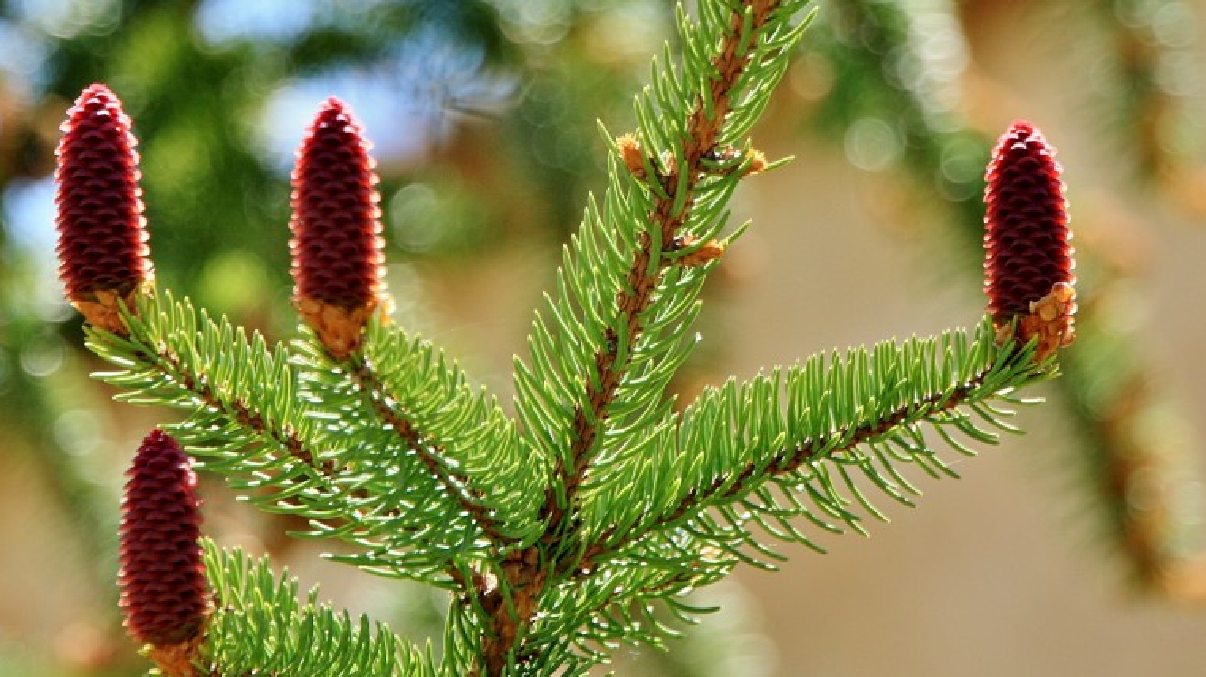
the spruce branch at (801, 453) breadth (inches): 1.2
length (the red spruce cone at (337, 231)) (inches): 1.7
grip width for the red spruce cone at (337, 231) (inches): 0.6
